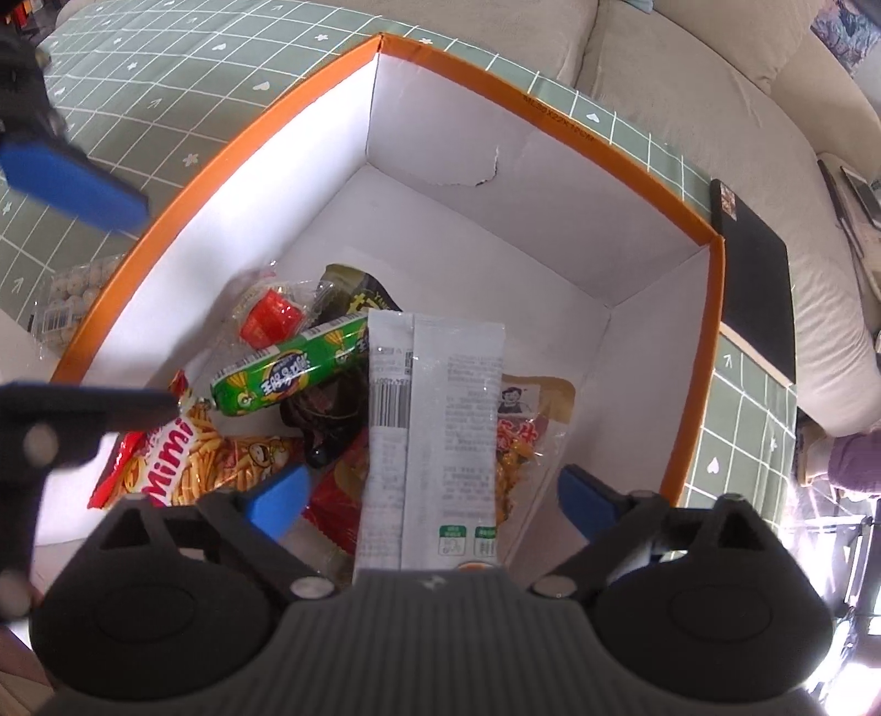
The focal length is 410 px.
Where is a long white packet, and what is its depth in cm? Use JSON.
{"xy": [435, 430], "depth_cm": 16.9}
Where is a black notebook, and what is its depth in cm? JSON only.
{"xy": [755, 298], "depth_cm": 31.9}
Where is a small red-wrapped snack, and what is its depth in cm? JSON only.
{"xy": [273, 320], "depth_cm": 18.3}
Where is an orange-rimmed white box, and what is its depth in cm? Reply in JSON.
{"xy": [549, 179], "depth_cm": 20.4}
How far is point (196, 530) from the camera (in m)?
0.07
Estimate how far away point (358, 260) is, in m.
0.25
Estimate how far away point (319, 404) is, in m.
0.19
